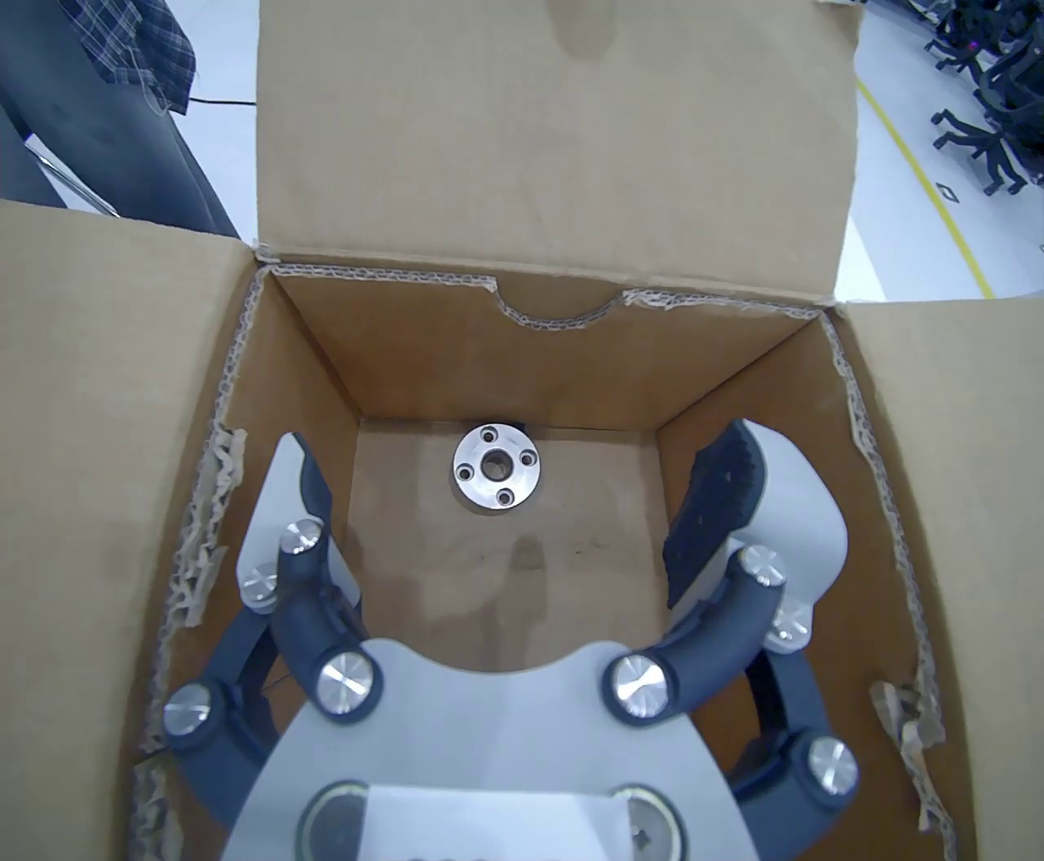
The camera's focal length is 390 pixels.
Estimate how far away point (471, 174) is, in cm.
13.2
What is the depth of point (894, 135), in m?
1.771
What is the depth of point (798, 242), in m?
0.143
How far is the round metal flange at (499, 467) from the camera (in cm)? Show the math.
Actual size ≈ 5.7 cm
Edge pixels: (457, 446), (536, 486)
Size in pixels = sqrt((536 - 457)^2 + (486 - 446)^2) = 89 px
Depth = focal length * actual size / size in pixels = 390 * 5.7 / 89 = 25.0 cm
